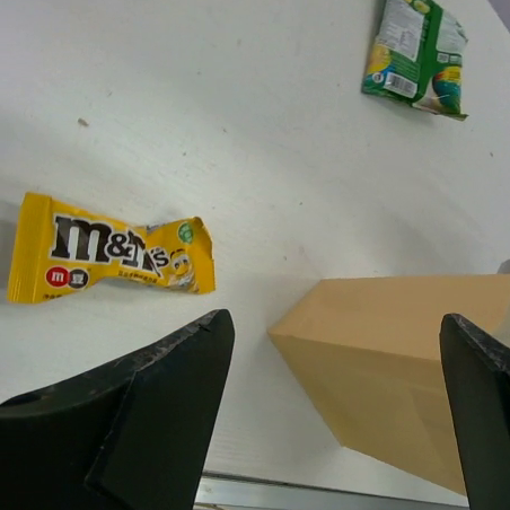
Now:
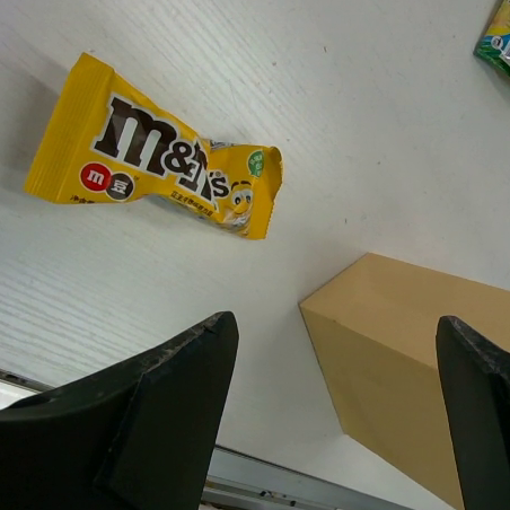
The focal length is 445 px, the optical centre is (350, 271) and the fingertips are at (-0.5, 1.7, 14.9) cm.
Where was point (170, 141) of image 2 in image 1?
[107, 236]
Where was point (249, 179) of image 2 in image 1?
[183, 247]
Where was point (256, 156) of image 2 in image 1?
[183, 227]
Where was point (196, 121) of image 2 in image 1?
[131, 214]
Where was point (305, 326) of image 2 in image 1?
[278, 351]
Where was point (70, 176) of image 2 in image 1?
[39, 281]
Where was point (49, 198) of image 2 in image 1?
[27, 301]
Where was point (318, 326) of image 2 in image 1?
[292, 348]
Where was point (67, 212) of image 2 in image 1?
[46, 309]
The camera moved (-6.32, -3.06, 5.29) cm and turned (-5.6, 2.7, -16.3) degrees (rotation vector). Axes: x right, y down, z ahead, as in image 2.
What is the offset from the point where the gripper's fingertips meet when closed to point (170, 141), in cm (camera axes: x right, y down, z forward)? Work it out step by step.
In image 1: (107, 236)
Lens distortion: small
Without the rotation = (107, 236) rotated by (5.6, -2.7, 16.3) degrees = (101, 117)
Shift in x = 101 - 170 = -69 px
Pixels from centre = 101 - 350 = -249 px
Depth = (focal length * move right - pixels from centre * move ahead) / shift = (445 * (-6.32) - (-249) * 5.29) / (-69) = (-2812.4 - (-1317.21)) / (-69) = -1495.19 / (-69) = 21.7 cm
Right of the camera = (x - centre x) * depth / focal length = (170 - 350) * 21.7 / 445 = -8.8 cm
Down from the camera = (y - centre y) * depth / focal length = (141 - 271) * 21.7 / 445 = -6.3 cm
Offset = (right, down, depth) - fingertips = (-8.8, -6.3, 21.7) - (-0.5, 1.7, 14.9) = (-8.3, -8.0, 6.8) cm
Is that point where the fingertips would close? no
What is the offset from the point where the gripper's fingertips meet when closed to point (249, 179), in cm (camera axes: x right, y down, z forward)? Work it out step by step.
In image 1: (183, 247)
Lens distortion: small
Without the rotation = (183, 247) rotated by (5.6, -2.7, 16.3) degrees = (176, 152)
Shift in x = 176 - 249 = -73 px
Pixels from centre = 176 - 350 = -174 px
Depth = (focal length * move right - pixels from centre * move ahead) / shift = (445 * (-6.32) - (-174) * 5.29) / (-73) = (-2812.4 - (-920.46)) / (-73) = -1891.94 / (-73) = 25.9 cm
Right of the camera = (x - centre x) * depth / focal length = (249 - 350) * 25.9 / 445 = -5.9 cm
Down from the camera = (y - centre y) * depth / focal length = (179 - 271) * 25.9 / 445 = -5.4 cm
Offset = (right, down, depth) - fingertips = (-5.9, -5.4, 25.9) - (-0.5, 1.7, 14.9) = (-5.4, -7.1, 11.0) cm
Is that point where the fingertips would close? no
